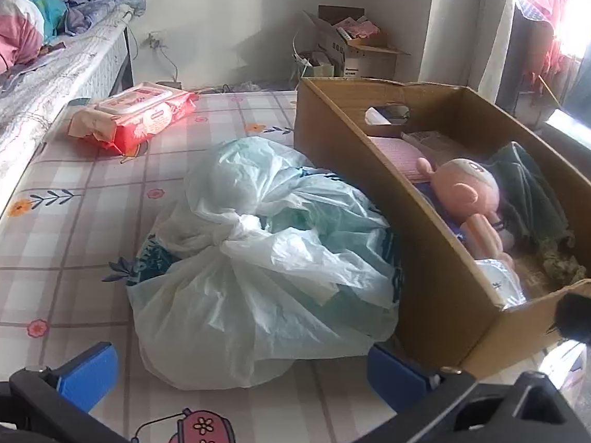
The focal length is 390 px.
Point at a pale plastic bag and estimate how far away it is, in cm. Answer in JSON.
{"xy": [271, 265], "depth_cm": 24.2}
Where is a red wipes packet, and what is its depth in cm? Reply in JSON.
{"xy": [127, 118], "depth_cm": 50.7}
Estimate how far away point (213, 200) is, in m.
0.289
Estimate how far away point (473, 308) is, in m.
0.209
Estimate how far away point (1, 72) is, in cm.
84.7
